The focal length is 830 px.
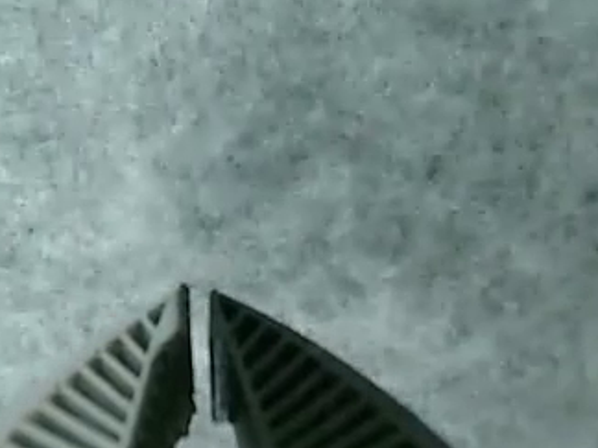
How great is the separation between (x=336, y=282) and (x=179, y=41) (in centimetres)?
4.9

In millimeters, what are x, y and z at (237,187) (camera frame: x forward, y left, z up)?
(140, 10, 6)

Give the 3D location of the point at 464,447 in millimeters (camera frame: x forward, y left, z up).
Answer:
(146, -29, -39)

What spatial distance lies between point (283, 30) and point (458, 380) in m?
0.067

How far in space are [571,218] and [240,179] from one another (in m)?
0.056

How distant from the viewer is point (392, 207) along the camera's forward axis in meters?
0.142

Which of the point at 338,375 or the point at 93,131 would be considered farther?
the point at 93,131

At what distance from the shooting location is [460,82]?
13.9cm

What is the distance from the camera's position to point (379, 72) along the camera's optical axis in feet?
0.459

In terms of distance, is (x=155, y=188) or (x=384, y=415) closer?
(x=384, y=415)

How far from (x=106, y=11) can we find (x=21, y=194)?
0.034 metres

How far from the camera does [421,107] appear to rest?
0.460ft

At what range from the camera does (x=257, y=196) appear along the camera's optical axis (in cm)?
14.0

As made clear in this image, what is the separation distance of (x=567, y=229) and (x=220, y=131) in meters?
0.061

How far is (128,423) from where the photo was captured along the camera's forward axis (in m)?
0.097

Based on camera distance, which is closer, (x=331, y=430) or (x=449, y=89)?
(x=331, y=430)

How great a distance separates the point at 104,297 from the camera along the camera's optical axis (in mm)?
144

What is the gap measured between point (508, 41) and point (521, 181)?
2.4cm

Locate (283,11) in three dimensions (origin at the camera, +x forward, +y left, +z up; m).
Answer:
(0.140, 0.003, 0.036)

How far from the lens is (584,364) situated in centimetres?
14.3

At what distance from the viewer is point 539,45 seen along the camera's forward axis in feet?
0.453
